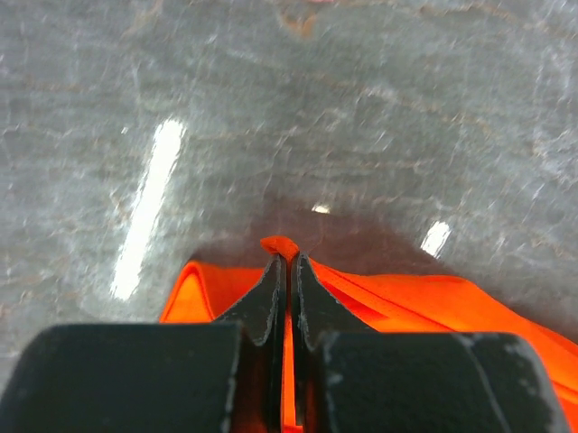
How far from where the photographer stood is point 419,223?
9.04 inches

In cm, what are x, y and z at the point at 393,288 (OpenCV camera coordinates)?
(6.4, 4.5, 22.7)

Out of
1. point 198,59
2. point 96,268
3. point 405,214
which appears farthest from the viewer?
point 405,214

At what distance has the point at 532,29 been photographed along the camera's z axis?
0.679ft

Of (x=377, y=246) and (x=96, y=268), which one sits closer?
(x=96, y=268)

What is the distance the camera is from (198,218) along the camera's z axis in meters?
0.205

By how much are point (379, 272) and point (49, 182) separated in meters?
0.201

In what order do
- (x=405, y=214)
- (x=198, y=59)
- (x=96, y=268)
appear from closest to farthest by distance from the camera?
(x=198, y=59), (x=96, y=268), (x=405, y=214)

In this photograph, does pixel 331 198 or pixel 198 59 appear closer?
pixel 198 59

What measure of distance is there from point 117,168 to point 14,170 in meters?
0.051

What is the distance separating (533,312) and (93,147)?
31.9 centimetres

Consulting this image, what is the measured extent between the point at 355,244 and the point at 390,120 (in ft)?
0.257

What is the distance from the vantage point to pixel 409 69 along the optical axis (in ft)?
0.661

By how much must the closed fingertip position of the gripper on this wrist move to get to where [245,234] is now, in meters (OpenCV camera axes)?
(-0.028, -0.008, 0.063)

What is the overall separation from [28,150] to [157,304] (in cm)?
10.9

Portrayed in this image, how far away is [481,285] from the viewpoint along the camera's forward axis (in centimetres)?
25.2

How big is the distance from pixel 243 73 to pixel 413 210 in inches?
5.19

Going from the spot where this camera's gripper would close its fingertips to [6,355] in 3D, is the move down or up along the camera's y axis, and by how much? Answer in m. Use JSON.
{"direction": "down", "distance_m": 0.063}

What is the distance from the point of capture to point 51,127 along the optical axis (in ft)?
0.588

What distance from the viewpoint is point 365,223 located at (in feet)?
0.732

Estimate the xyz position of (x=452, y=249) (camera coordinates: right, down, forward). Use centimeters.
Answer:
(10.8, 2.1, 23.9)

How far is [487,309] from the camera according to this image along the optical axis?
24.0 centimetres

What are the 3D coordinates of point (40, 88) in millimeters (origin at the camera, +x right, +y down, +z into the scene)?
(-126, -64, 174)

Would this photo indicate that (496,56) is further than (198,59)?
Yes

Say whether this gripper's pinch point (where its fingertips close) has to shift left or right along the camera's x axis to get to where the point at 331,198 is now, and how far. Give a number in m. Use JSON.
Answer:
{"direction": "right", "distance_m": 0.024}

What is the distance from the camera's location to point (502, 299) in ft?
0.847

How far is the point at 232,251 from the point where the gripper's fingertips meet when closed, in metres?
0.073
